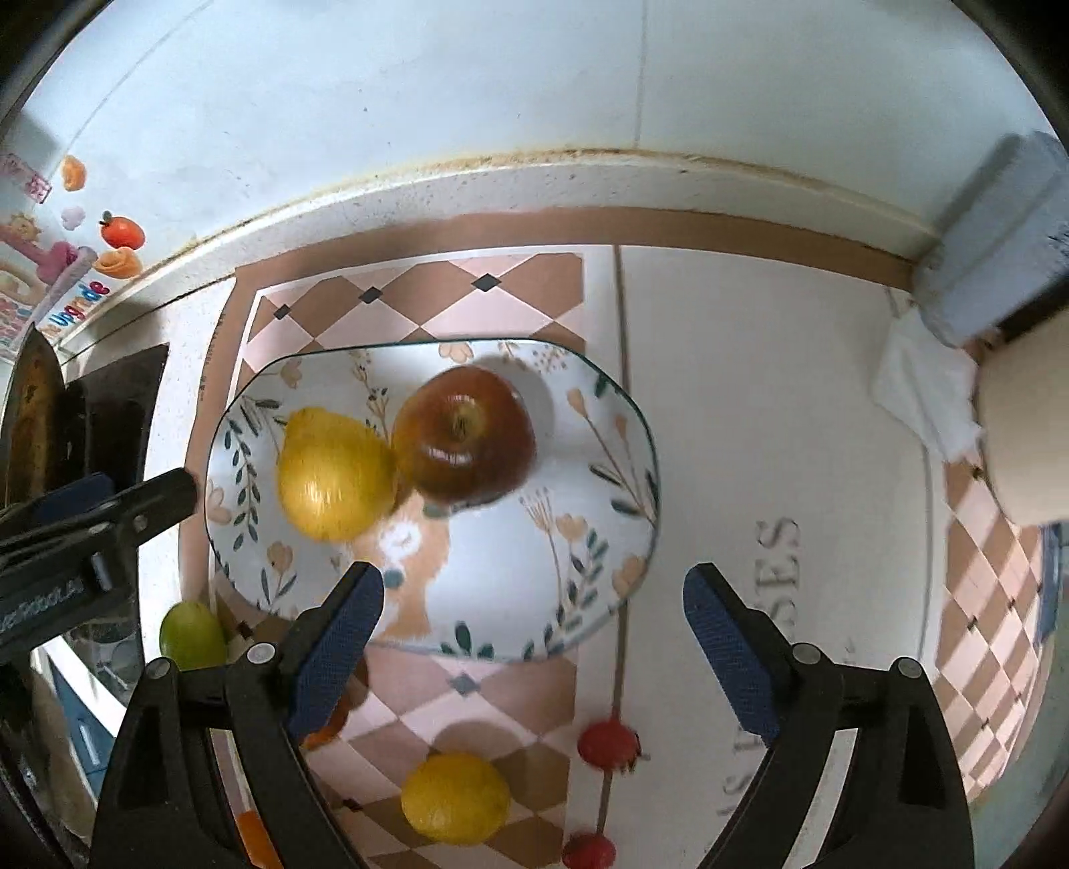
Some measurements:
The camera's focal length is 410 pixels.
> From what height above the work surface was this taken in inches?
It's 8.5 inches up.
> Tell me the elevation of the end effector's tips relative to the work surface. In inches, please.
The drop is 3.2 inches.
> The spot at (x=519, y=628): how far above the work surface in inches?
It's 0.7 inches up.
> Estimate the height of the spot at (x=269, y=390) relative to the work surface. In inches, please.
Its height is 0.8 inches.
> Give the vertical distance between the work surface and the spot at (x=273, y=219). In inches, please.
Its height is 1.6 inches.
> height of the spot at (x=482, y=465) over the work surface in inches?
It's 2.3 inches up.
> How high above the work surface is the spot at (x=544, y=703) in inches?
It's 0.0 inches up.
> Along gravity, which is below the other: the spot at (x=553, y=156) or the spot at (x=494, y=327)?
The spot at (x=494, y=327) is lower.
